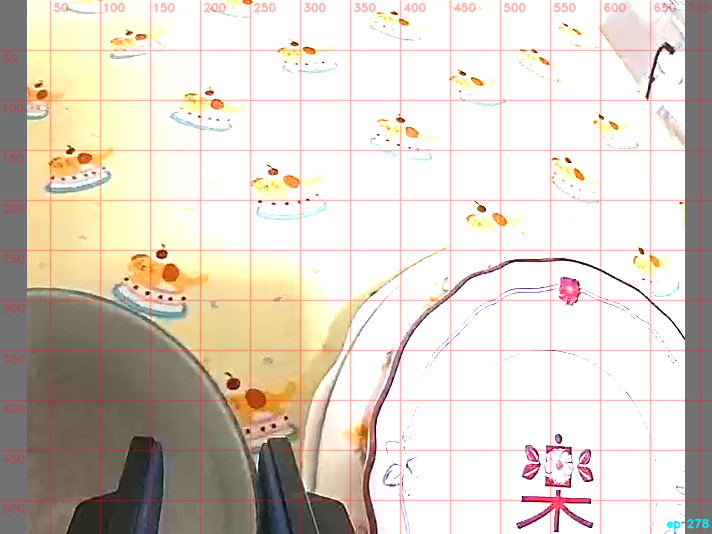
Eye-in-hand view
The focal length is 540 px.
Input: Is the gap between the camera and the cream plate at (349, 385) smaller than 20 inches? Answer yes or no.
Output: Yes
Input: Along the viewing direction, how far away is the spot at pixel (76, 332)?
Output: 5.0 inches
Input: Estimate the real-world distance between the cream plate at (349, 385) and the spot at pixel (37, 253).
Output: 6.6 inches
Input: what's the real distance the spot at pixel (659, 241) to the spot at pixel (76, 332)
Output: 13.3 inches
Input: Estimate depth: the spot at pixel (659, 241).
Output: 12.4 inches
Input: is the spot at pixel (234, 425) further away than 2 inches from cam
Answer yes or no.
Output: Yes
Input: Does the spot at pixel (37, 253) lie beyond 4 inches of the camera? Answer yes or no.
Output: Yes
